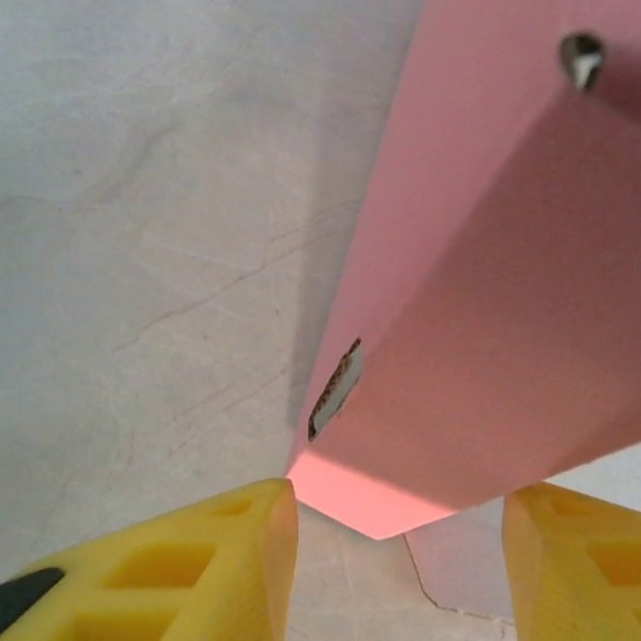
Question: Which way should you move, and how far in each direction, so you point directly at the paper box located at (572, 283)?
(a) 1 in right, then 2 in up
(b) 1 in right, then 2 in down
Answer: a

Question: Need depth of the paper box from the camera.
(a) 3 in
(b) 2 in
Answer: b

